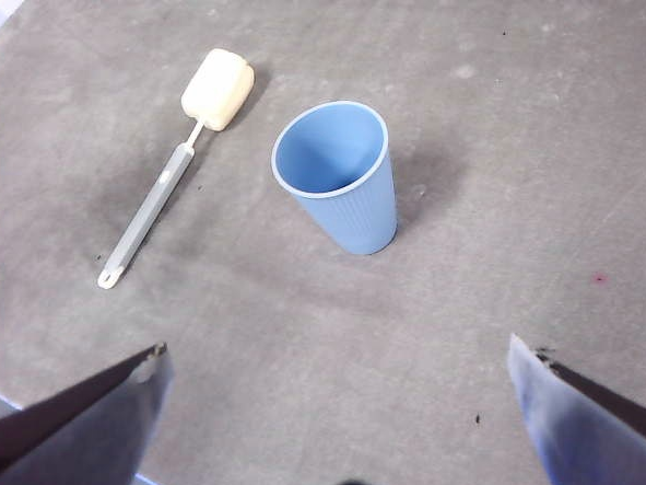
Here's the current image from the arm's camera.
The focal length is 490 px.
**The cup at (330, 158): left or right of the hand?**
left

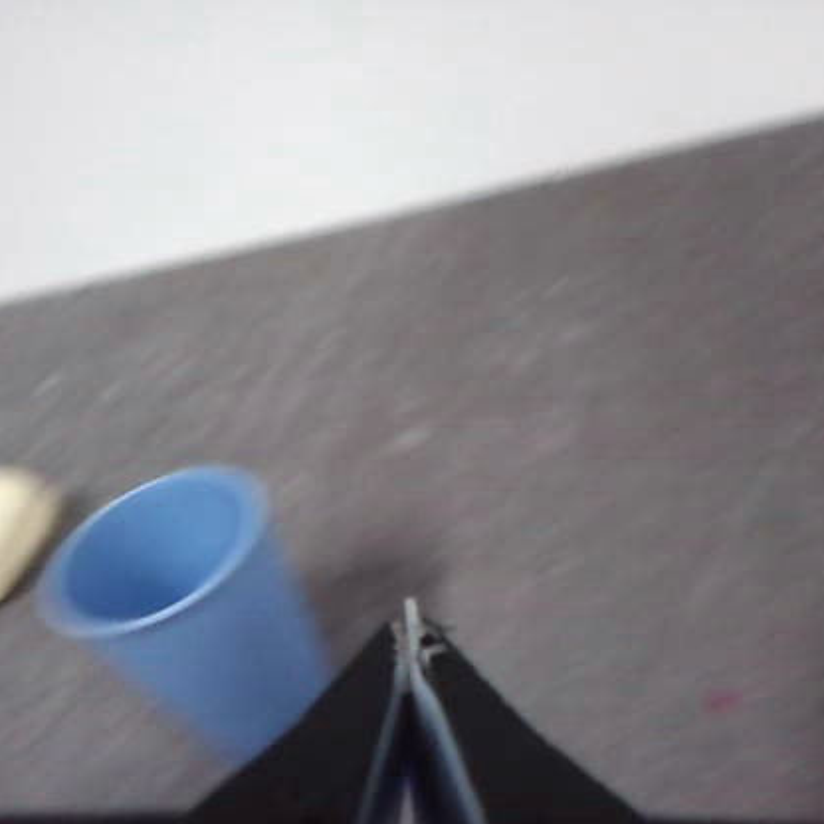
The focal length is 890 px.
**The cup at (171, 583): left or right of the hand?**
left

